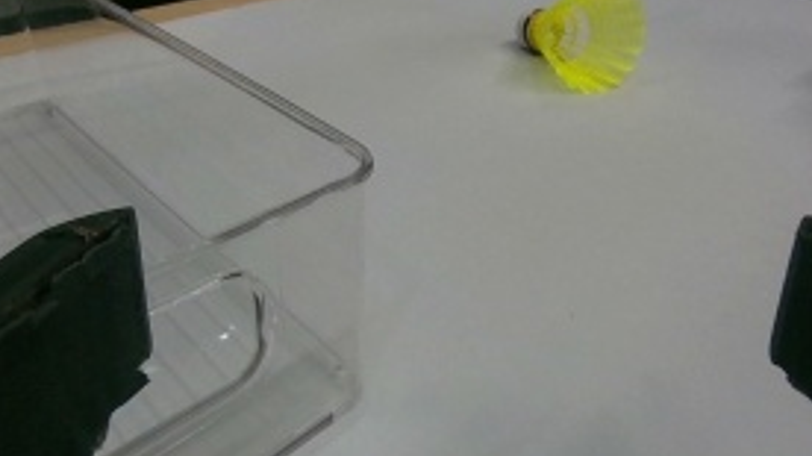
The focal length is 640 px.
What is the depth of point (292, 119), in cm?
15.8
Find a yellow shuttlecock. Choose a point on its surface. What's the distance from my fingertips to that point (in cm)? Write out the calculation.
Where the fingertips would meet: pixel (454, 254), depth ≈ 11.4 cm
Yellow shuttlecock: pixel (589, 30), depth ≈ 37.9 cm
Ahead = object depth - fingertip depth = 37.9 - 11.4 = 26.5 cm
Right of the fingertips ≈ 10.3 cm
Down from the fingertips ≈ -11.6 cm
Straight-line distance = sqrt(ahead^2 + right^2 + down^2) = sqrt(26.5^2 + 10.3^2 + (-11.6)^2) = 30.7 cm
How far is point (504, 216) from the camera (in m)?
0.26
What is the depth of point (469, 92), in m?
0.36
